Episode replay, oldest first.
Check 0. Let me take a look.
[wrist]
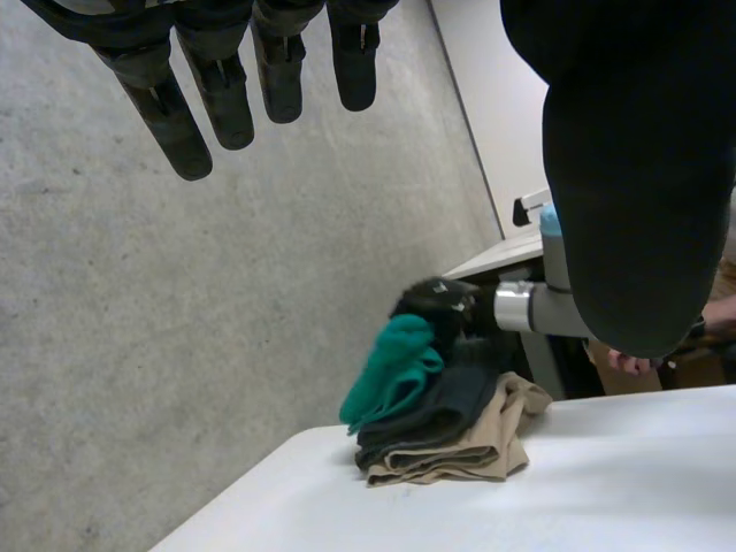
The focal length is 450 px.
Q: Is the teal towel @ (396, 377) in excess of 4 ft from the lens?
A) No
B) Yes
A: A
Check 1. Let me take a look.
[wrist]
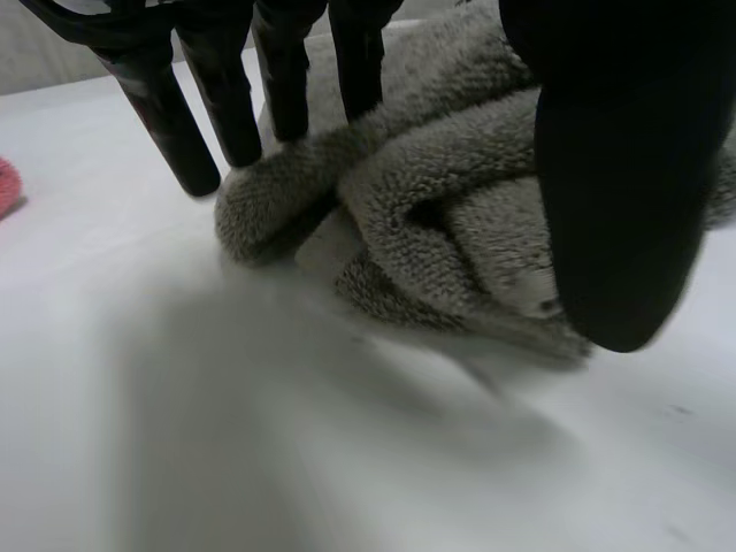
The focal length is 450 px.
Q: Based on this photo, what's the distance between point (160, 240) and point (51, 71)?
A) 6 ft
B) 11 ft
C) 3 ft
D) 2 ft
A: D
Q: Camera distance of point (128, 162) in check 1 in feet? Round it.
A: 1 ft
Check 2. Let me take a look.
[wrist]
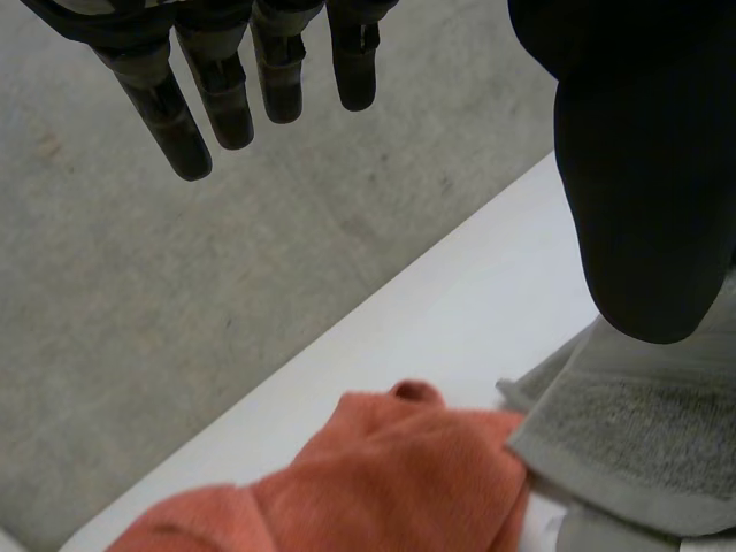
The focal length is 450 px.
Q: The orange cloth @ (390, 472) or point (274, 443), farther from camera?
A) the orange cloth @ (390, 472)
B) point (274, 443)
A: B
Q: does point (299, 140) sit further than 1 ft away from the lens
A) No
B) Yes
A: B
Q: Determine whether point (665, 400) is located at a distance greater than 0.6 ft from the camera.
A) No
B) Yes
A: B
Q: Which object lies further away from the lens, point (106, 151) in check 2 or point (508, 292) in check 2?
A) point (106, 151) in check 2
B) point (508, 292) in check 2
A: A
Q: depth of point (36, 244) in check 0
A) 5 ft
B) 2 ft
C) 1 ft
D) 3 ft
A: B
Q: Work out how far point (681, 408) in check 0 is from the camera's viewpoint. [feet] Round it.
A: 2 ft
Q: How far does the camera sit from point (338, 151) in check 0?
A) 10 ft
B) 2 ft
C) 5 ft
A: C
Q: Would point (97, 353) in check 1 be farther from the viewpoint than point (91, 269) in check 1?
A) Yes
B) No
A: B
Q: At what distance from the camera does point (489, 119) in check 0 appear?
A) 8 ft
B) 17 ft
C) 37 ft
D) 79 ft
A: A
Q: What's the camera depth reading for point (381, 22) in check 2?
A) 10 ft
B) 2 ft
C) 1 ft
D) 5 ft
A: B
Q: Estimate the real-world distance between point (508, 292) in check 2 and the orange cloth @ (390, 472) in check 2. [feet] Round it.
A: 1 ft
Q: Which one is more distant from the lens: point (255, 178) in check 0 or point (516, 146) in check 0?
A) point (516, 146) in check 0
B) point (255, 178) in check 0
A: A
